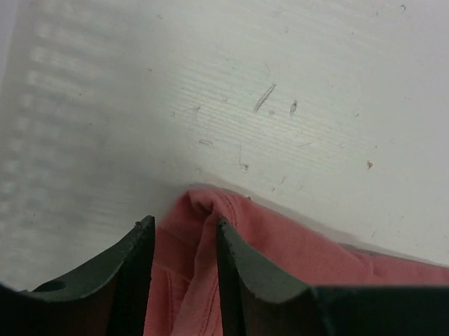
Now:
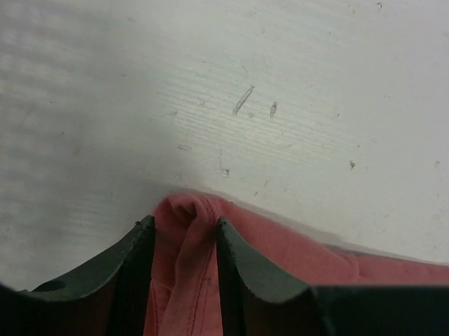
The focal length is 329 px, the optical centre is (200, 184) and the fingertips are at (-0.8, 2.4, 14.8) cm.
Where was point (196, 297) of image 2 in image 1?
[213, 290]
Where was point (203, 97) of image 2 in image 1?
[226, 94]
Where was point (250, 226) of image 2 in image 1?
[266, 223]
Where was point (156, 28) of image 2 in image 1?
[183, 25]
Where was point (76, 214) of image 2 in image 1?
[99, 203]
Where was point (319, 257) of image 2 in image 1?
[334, 256]
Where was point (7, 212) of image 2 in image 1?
[34, 198]
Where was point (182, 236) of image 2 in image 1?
[200, 230]
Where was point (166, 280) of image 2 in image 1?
[185, 271]
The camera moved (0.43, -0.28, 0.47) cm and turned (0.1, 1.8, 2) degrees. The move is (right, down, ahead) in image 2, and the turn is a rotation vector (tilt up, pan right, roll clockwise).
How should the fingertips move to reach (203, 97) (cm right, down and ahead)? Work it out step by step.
In image 1: (226, 94)
Lens distortion: small
Without the rotation = (226, 94) rotated by (-0.1, -1.8, -2) degrees = (212, 94)
Disparity in x = 212 - 203 = 9 px, too small to triangulate
Estimated depth ≈ 15.1 cm
Right of the camera = (x - centre x) * depth / focal length = (203 - 200) * 15.1 / 329 = 0.1 cm
Down from the camera = (y - centre y) * depth / focal length = (97 - 184) * 15.1 / 329 = -4.0 cm
From the fingertips = (right, down, depth) - fingertips = (0.1, -4.0, 15.1) - (-0.8, 2.4, 14.8) = (0.9, -6.4, 0.3) cm
Between the fingers? no
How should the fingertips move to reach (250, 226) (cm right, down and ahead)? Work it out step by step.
In image 1: (266, 223)
Lens distortion: small
Without the rotation = (266, 223) rotated by (-0.1, -1.8, -2) degrees = (257, 221)
Disparity in x = 257 - 250 = 7 px, too small to triangulate
Estimated depth ≈ 16.3 cm
Right of the camera = (x - centre x) * depth / focal length = (250 - 200) * 16.3 / 329 = 2.5 cm
Down from the camera = (y - centre y) * depth / focal length = (226 - 184) * 16.3 / 329 = 2.1 cm
From the fingertips = (right, down, depth) - fingertips = (2.5, 2.1, 16.3) - (-0.8, 2.4, 14.8) = (3.3, -0.3, 1.5) cm
Between the fingers? maybe
